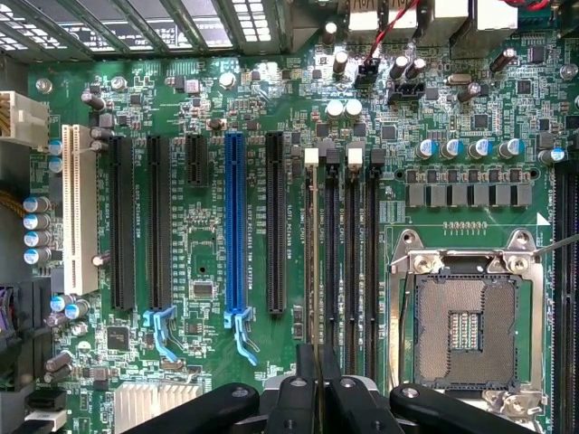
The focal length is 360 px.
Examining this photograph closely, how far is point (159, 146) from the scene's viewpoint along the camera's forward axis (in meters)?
0.18

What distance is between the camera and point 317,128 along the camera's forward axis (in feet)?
0.60

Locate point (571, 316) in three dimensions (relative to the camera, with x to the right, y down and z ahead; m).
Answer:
(0.140, 0.047, 0.174)

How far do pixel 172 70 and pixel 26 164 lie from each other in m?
0.10

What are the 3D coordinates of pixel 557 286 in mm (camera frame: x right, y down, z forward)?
(135, 33, 177)

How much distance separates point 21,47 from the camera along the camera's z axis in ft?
0.58

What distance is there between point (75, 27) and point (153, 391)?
20.0 cm

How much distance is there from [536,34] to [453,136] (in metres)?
0.06

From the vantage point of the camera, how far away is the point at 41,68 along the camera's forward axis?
0.626 ft

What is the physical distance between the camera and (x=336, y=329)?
18.3 cm

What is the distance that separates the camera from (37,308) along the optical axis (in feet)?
0.60

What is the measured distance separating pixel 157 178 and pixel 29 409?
143mm

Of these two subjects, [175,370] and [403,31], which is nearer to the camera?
[403,31]

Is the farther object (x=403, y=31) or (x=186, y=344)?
(x=186, y=344)

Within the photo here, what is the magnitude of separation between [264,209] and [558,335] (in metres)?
0.16

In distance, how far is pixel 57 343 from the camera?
19.4 centimetres

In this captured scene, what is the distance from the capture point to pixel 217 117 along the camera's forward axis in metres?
0.19

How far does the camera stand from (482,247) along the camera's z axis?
7.06 inches

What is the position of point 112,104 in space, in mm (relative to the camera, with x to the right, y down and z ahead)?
(-95, -63, 190)

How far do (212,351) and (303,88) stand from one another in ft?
0.48
